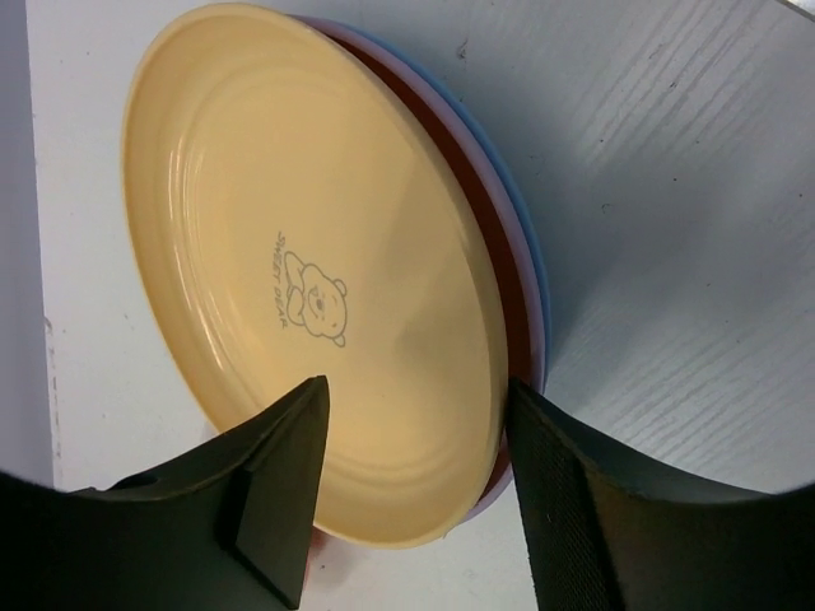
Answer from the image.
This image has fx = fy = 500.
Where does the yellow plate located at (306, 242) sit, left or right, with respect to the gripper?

left

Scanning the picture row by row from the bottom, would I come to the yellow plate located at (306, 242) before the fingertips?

no

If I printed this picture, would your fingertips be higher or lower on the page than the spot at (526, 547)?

higher

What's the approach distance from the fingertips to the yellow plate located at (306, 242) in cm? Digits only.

6.6

